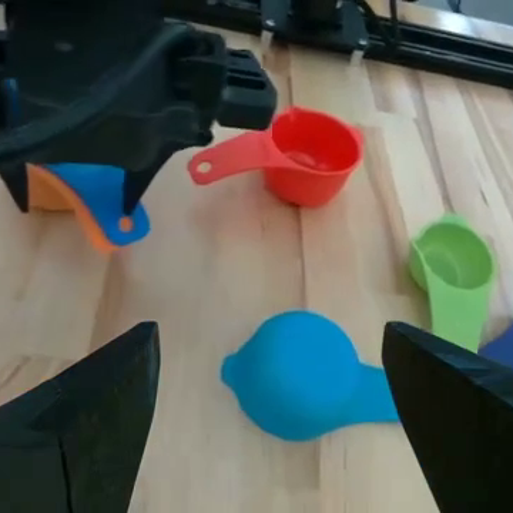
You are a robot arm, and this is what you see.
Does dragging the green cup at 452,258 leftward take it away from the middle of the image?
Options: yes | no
no

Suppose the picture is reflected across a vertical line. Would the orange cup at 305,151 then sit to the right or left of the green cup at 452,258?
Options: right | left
right

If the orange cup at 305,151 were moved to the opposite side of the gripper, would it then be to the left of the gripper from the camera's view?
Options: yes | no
yes

